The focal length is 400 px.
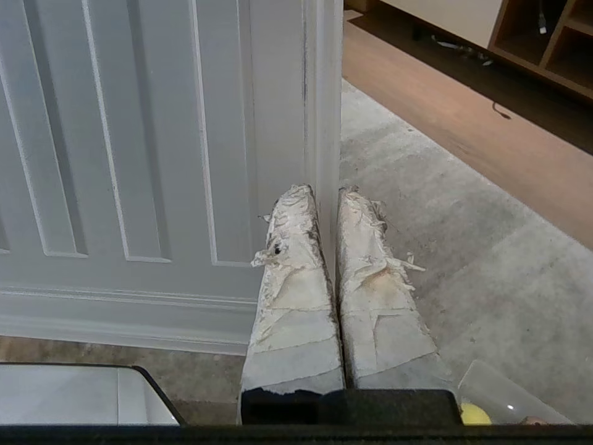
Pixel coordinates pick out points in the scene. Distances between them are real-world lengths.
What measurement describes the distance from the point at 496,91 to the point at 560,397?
101.4 cm

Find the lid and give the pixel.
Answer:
(50,395)

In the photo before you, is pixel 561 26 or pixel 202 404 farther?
pixel 561 26

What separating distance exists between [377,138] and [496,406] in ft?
2.504

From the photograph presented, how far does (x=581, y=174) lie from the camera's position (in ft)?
3.462

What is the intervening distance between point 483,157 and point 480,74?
47.8 centimetres

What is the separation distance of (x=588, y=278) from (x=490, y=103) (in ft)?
2.221

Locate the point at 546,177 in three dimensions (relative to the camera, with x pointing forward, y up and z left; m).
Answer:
(1.055, 0.120, -0.662)

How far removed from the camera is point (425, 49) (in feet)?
5.111

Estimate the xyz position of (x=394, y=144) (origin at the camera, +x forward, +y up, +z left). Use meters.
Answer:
(1.157, 0.226, -0.283)

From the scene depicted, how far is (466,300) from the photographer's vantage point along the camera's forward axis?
0.809 meters

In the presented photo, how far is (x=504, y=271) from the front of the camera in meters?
0.856

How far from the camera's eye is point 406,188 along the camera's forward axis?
1034 millimetres

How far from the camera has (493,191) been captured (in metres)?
1.018

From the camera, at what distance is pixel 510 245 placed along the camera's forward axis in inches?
35.50

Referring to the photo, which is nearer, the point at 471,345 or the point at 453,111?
the point at 471,345

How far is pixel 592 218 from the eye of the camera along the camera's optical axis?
953 millimetres

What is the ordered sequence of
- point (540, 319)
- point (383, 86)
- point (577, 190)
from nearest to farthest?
1. point (540, 319)
2. point (577, 190)
3. point (383, 86)
